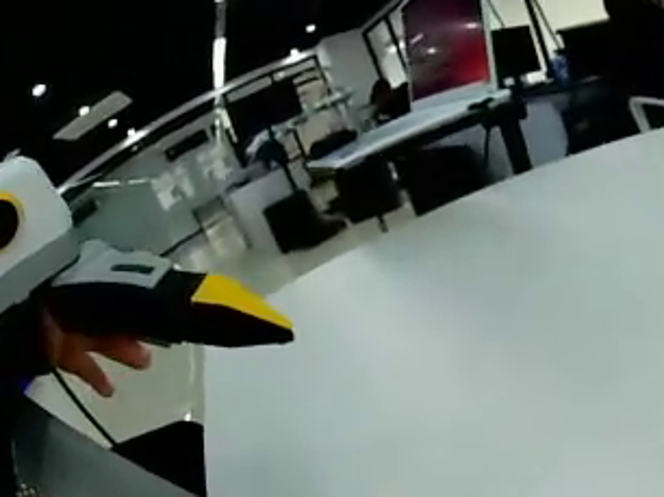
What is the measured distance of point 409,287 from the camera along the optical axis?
0.372m

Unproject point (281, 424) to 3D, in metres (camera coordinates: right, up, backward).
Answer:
(-0.035, -0.106, -0.269)

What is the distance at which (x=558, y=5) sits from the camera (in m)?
3.018

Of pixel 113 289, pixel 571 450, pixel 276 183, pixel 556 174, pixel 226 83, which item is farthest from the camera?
pixel 226 83

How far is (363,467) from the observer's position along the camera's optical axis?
20.2 cm

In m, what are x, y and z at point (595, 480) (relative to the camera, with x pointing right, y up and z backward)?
(0.098, -0.085, -0.135)

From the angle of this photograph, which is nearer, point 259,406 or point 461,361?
point 461,361

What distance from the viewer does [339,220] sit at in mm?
3505

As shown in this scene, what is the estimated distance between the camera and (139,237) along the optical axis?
4941 mm

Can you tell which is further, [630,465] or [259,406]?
[259,406]

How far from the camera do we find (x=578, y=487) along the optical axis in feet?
0.450

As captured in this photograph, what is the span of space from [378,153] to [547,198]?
21.5 centimetres

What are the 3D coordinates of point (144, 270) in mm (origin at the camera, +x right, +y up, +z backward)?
(-89, -5, -206)

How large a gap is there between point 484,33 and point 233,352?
1.611 feet

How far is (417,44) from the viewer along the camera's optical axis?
78.7 centimetres

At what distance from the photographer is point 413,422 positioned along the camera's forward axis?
21.7cm

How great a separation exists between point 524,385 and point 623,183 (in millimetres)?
334

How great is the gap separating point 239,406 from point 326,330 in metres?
0.093

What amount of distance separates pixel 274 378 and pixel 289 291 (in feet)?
0.578

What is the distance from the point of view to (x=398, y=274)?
40.8 cm

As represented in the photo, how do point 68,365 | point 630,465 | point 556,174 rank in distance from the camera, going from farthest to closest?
point 556,174 → point 68,365 → point 630,465

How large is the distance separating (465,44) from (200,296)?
570 millimetres

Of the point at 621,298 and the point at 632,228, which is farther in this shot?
the point at 632,228
